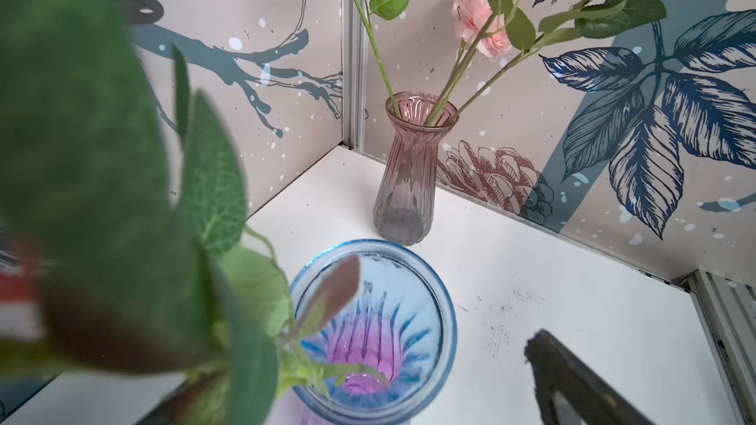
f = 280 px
Operator: Please estimate the fingertips' distance from the pink flower at <470, 9>. Give it in centimetres.
Robot: 34.4
